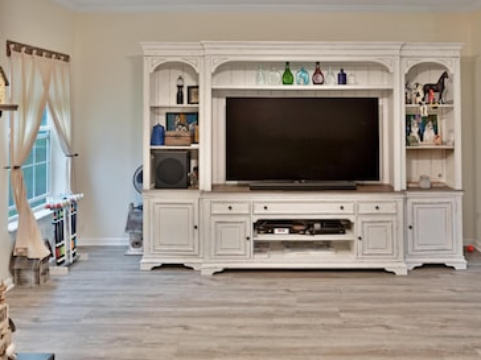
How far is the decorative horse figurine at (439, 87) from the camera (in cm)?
475.0
